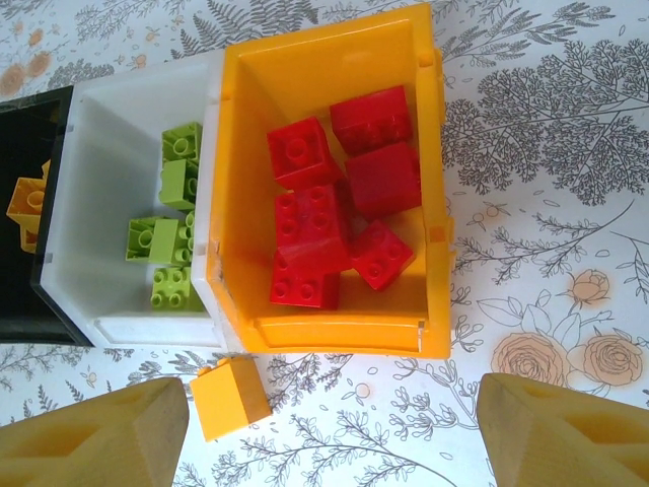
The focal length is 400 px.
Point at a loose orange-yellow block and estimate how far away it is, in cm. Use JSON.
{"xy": [231, 398], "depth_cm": 23.9}
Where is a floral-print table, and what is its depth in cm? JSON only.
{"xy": [548, 153], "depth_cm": 24.0}
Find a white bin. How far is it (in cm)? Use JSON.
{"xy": [106, 162], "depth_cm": 28.1}
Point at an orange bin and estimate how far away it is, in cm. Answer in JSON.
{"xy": [325, 71], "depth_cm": 23.7}
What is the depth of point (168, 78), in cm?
24.6
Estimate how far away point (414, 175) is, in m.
0.23
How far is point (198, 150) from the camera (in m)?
0.29
